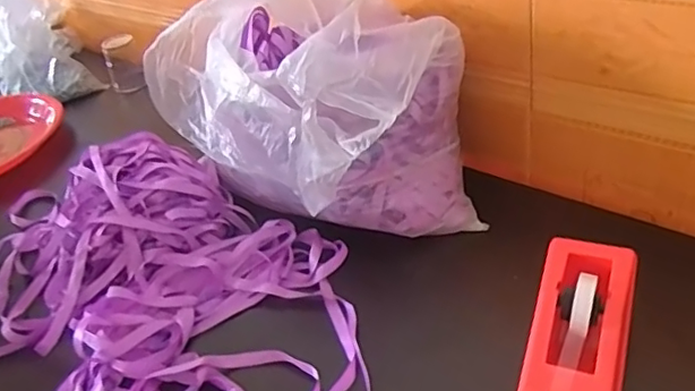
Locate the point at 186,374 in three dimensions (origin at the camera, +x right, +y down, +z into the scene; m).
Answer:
(-0.122, 0.135, 0.494)

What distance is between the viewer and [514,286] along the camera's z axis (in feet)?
1.74

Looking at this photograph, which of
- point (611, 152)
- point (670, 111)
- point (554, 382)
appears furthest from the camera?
point (611, 152)

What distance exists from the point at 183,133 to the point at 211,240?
10.4 centimetres

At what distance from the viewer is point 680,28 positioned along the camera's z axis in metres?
0.47

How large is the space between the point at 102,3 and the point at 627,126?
2.957 ft

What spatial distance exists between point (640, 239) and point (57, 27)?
0.97m

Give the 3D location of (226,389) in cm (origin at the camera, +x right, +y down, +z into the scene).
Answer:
(-8.7, 14.0, 47.4)

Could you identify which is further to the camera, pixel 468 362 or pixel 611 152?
pixel 611 152

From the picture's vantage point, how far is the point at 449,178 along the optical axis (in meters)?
0.58

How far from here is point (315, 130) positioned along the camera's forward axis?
475mm

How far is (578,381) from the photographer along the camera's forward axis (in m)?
0.37

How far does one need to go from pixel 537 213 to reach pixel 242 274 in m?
0.27

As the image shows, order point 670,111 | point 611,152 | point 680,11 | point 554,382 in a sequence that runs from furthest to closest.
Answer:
point 611,152 > point 670,111 > point 680,11 > point 554,382

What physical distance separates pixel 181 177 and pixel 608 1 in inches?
16.14

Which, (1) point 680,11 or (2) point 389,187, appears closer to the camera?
(1) point 680,11

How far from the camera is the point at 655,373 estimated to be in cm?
43.5

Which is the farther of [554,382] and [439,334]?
[439,334]

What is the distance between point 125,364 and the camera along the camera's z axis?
49.9 cm

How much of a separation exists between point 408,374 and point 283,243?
7.04 inches

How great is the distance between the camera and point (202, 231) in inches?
23.57

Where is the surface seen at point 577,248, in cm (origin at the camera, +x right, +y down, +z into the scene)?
(16.4, 3.8, 44.9)

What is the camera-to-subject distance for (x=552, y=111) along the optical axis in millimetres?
580
